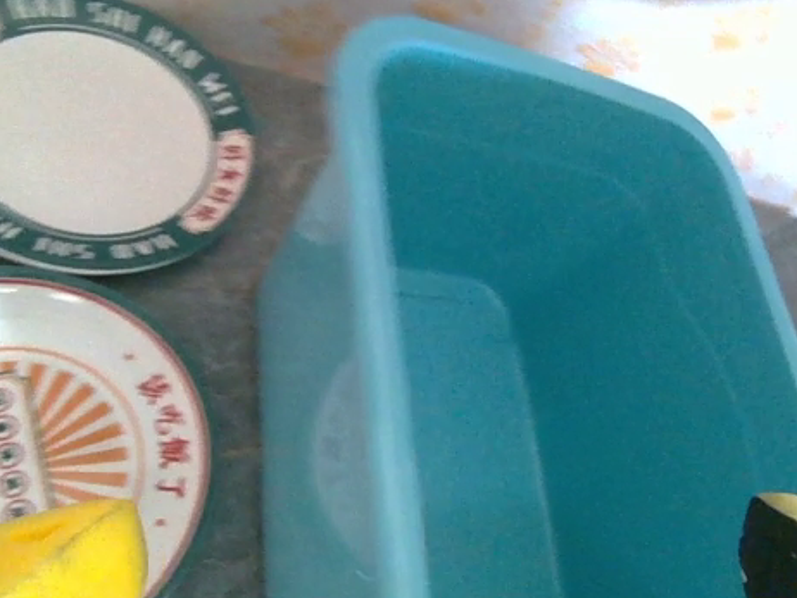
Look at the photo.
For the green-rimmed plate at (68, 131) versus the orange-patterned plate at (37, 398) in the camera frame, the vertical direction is up.
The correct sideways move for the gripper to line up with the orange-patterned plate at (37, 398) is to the left.
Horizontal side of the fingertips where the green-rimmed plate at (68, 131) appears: left
